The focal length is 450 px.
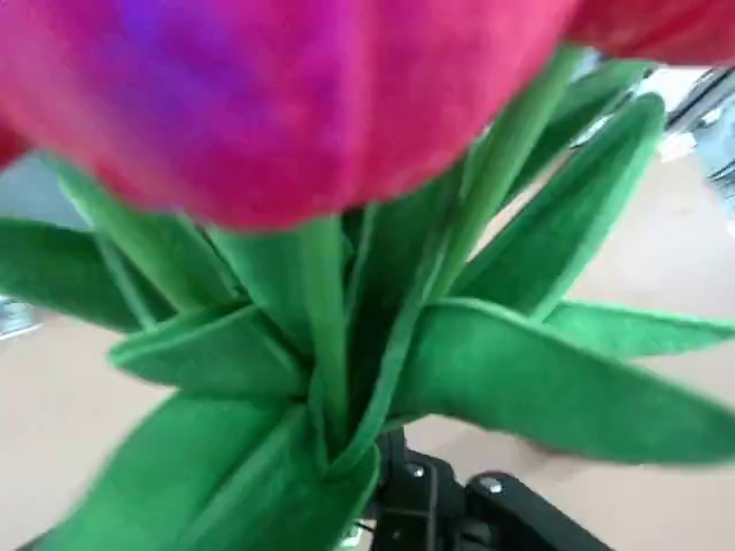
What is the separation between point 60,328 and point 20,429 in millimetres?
148

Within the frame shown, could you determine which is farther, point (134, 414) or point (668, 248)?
point (668, 248)

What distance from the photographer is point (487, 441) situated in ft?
2.143

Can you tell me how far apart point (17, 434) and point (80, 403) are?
8.9 cm

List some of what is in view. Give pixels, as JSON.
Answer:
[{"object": "red heads", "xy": [276, 92]}]

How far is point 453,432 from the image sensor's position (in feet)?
2.145

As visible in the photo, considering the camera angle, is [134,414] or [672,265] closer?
[134,414]

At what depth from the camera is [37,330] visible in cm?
66.8

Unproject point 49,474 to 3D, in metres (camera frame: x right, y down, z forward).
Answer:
(-0.442, 0.268, 0.606)

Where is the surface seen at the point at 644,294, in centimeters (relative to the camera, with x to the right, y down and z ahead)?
(46.0, 2.4, 74.1)

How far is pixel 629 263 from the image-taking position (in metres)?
0.757

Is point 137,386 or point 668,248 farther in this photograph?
point 668,248

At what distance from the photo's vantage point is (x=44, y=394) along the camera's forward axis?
0.641 meters

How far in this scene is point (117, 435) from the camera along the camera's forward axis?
630 mm

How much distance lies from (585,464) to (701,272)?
15.61 inches

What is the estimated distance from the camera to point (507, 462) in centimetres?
64.5

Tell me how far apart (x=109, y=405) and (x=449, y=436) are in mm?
497

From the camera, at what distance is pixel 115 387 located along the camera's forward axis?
649 mm
